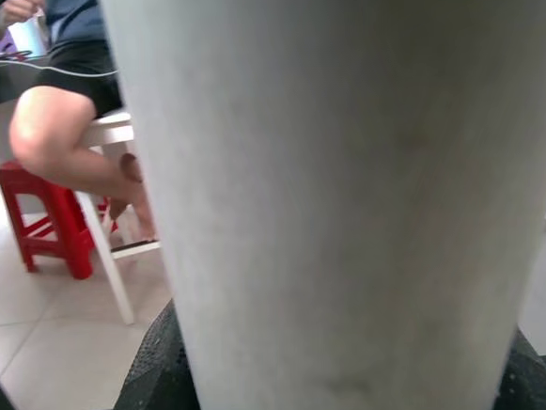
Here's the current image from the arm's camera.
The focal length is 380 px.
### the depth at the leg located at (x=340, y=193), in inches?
1.9 inches

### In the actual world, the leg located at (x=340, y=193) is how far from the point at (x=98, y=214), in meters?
1.080 meters

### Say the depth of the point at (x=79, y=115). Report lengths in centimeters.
85.8 centimeters

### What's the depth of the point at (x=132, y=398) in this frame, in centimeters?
6.1 centimeters

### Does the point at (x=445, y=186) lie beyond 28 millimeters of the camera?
yes

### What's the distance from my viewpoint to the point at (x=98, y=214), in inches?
40.2 inches

